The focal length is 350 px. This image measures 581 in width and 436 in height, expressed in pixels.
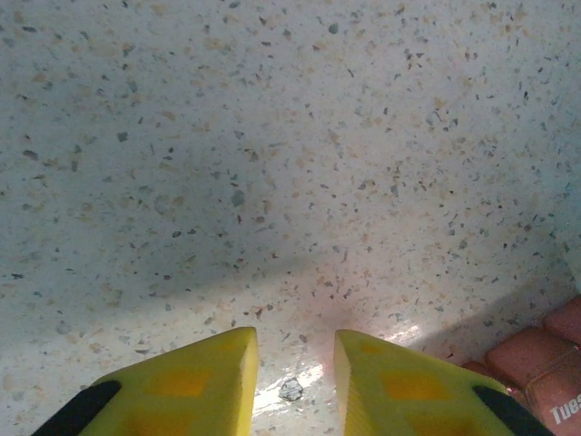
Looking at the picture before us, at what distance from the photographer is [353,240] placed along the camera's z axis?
0.408 ft

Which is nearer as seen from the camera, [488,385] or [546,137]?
[488,385]

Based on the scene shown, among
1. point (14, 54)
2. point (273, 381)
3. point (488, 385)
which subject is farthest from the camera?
point (273, 381)

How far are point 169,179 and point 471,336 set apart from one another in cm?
12.8

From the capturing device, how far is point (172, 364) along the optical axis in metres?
0.070

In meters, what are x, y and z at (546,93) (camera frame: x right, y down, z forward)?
(0.097, -0.047, 0.132)

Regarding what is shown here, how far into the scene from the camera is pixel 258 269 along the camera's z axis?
11.9 centimetres

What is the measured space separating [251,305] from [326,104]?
0.072 m

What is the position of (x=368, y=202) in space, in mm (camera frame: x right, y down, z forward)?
(27, -5, 123)

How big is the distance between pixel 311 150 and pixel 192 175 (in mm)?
39

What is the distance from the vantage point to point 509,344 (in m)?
0.136

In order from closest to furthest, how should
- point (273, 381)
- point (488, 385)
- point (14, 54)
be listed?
point (488, 385) → point (14, 54) → point (273, 381)

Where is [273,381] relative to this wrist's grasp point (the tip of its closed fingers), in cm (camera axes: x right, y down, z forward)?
(-0.7, 2.4, 3.2)

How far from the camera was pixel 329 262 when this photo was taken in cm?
12.4

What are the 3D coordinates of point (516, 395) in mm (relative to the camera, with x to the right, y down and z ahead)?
(76, 60, 118)

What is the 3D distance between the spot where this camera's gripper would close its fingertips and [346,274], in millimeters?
40

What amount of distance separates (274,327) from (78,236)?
2.72 inches

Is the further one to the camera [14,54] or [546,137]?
[546,137]

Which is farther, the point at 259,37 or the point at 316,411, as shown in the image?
the point at 316,411

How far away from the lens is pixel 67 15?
0.099 meters

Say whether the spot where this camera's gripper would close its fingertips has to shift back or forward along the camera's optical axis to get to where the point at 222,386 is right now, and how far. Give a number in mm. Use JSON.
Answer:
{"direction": "back", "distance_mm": 31}

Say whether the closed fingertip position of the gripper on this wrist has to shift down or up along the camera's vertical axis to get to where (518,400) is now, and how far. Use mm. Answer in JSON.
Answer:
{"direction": "down", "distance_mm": 28}

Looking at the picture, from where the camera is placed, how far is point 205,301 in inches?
4.59

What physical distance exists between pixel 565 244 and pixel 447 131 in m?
0.072

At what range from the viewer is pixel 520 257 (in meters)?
0.139

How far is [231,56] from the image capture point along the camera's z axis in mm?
109

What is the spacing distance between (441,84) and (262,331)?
4.19 inches
